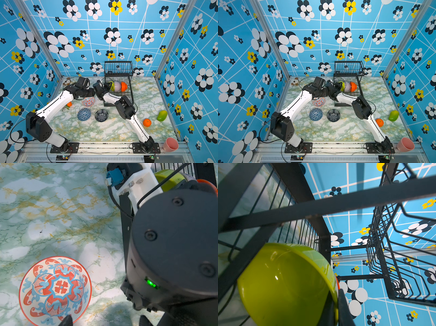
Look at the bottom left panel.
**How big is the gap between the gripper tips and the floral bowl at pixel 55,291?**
approximately 18.8 centimeters

